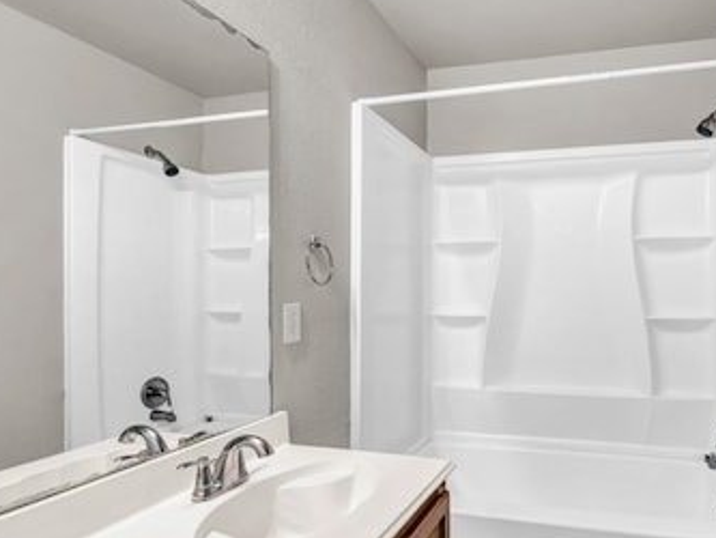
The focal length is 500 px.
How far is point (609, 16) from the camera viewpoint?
2.14 meters

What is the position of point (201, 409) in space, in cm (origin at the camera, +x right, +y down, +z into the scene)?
(-36, 36, 135)

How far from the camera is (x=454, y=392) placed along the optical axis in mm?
2646

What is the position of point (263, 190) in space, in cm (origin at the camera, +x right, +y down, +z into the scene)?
(-23, -21, 151)

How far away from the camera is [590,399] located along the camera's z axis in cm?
233

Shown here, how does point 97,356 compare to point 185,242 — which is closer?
point 97,356

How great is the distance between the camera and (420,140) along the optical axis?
9.22 feet

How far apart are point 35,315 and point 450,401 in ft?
6.73

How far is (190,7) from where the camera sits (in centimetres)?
136

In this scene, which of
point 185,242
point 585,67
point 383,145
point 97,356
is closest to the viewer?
point 97,356

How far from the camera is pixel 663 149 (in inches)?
86.2

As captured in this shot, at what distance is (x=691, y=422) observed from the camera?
209cm

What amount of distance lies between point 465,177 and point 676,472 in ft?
5.96

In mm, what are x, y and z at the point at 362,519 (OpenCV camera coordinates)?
(18, 471, 929)

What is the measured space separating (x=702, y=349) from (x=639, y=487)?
739 millimetres

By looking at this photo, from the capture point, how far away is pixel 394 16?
2.35 metres

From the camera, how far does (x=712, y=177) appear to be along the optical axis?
212cm

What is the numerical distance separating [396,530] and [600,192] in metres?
2.08

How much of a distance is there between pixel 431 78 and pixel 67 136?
2235mm

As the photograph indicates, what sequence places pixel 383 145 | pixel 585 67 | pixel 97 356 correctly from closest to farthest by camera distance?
pixel 97 356, pixel 383 145, pixel 585 67

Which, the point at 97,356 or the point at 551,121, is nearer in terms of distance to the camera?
the point at 97,356

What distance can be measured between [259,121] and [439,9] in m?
1.23

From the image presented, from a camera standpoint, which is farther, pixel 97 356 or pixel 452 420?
pixel 452 420
